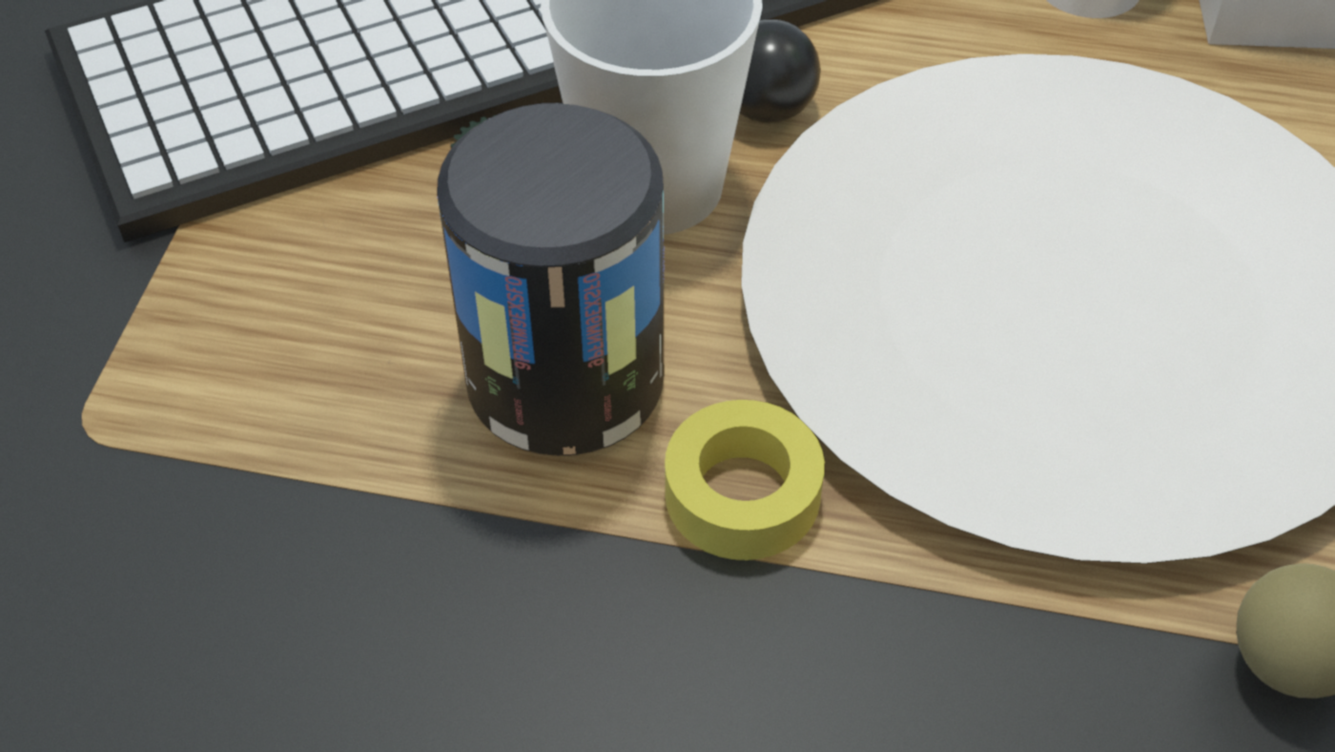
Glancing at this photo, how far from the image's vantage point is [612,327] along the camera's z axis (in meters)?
0.563

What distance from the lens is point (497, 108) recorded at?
2.343 ft

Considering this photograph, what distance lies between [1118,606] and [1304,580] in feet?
0.212

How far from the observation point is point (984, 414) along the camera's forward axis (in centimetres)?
62.1

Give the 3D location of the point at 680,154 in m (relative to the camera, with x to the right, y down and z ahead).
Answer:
(0.005, -0.084, 0.641)

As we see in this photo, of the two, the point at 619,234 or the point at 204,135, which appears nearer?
the point at 619,234

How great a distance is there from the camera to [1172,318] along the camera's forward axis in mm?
650

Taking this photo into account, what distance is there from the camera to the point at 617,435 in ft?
2.001

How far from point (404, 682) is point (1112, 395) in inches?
10.90

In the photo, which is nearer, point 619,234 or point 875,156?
point 619,234

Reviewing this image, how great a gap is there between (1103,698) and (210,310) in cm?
36.2

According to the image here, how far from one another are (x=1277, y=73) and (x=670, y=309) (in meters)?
0.299

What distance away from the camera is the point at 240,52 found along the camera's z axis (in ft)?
2.382

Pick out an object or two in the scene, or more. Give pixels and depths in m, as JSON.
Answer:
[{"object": "ball", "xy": [1291, 630], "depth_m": 0.527}]

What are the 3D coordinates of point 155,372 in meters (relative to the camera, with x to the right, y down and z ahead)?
(-0.193, -0.001, 0.639)

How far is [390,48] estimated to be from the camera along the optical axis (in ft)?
2.388

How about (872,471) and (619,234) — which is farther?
(872,471)

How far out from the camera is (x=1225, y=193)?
2.249 feet
